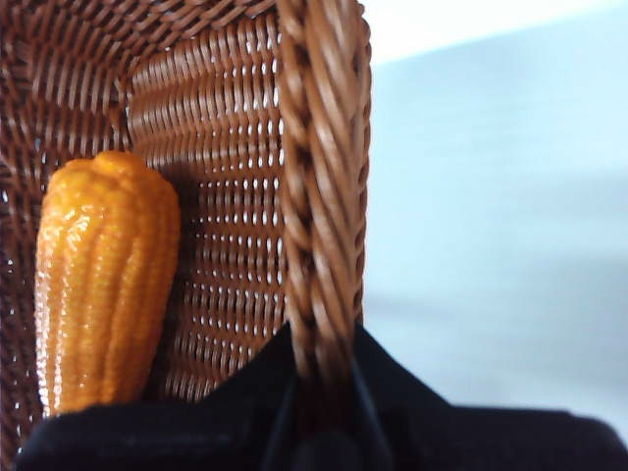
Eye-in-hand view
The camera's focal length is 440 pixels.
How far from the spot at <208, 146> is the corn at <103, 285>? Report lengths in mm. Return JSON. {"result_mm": 72}
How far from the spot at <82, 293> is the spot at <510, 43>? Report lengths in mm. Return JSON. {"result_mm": 307}
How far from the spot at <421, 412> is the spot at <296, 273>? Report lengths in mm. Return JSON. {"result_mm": 41}
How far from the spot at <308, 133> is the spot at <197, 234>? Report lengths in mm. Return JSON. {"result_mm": 124}
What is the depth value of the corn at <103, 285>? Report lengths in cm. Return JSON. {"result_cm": 17.5}
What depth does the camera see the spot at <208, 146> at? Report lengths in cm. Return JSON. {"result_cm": 19.5}
